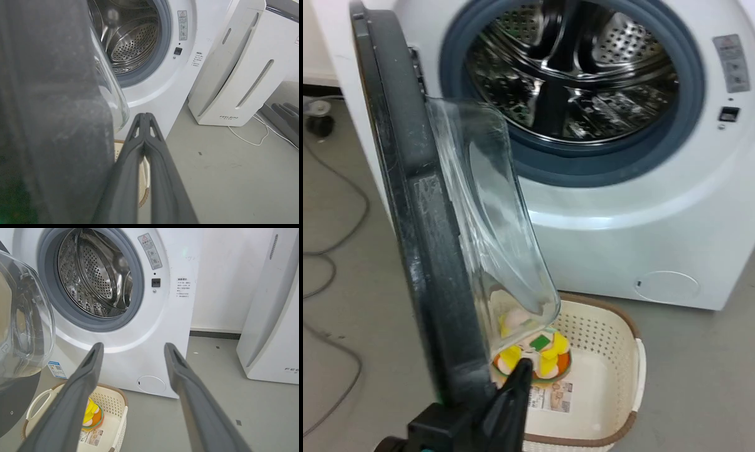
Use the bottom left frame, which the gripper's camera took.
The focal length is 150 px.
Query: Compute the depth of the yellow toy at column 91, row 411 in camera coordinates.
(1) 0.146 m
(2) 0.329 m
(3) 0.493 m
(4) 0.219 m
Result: 3
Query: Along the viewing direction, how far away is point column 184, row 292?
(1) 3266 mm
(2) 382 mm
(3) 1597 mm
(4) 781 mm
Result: 2
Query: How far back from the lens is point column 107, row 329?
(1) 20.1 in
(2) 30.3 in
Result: 1
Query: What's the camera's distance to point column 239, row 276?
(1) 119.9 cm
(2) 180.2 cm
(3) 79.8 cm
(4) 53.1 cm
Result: 3
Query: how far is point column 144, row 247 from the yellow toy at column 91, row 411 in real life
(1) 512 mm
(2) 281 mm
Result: 1
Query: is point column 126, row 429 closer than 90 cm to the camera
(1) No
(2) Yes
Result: 2
